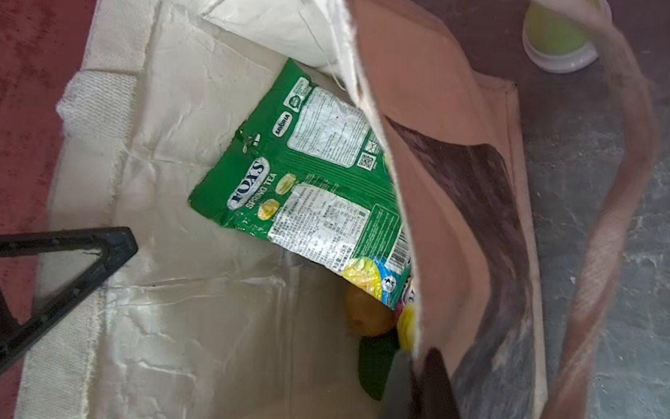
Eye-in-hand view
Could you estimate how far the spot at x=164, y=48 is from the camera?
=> 0.240 meters.
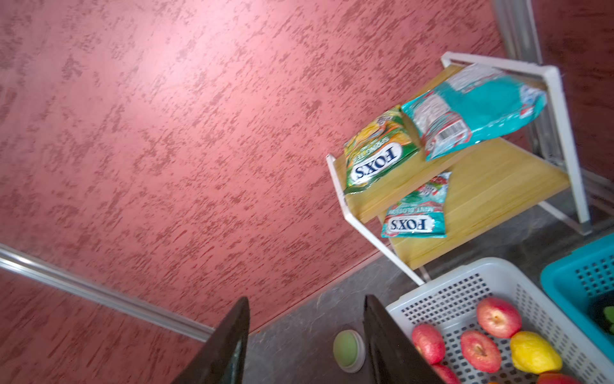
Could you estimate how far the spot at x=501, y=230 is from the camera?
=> 0.490 meters.
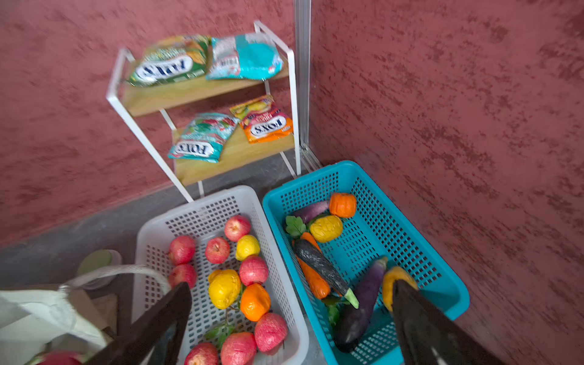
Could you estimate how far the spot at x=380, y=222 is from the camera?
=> 0.483 meters.
